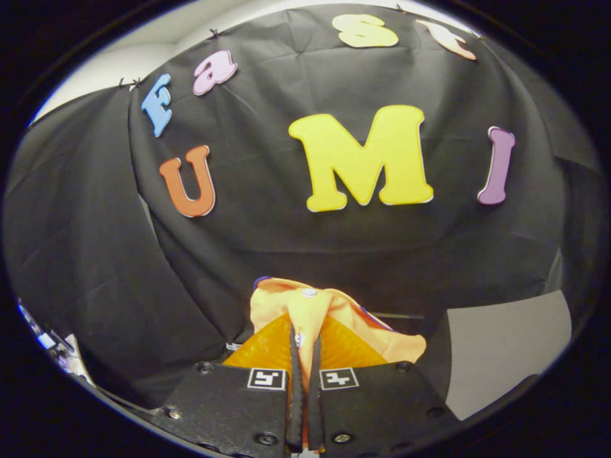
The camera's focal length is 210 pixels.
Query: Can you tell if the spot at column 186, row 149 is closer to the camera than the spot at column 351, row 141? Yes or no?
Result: no
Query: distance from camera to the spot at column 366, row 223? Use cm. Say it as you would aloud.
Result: fifty-eight centimetres
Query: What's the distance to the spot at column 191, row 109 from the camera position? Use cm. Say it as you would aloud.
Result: fifty-one centimetres
